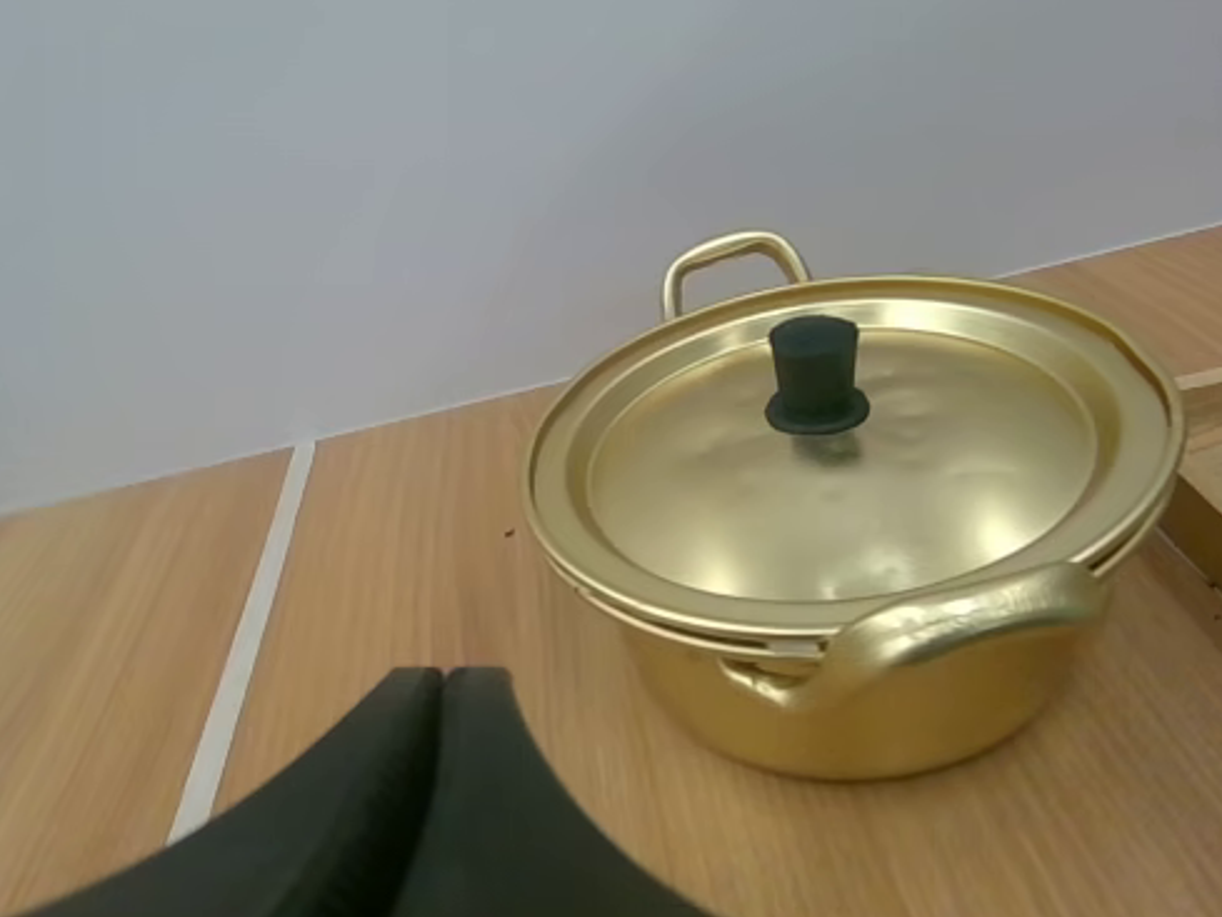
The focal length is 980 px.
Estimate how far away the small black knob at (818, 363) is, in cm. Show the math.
True span ≈ 3.1 cm
Edges: (818, 316), (818, 433)
Span in the image = 433 - 316 = 117 px
Depth = focal length * true span / span in the image = 980 * 3.1 / 117 = 26.0 cm
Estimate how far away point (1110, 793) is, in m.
0.232
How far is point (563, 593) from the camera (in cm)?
34.5
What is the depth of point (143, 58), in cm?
38.7
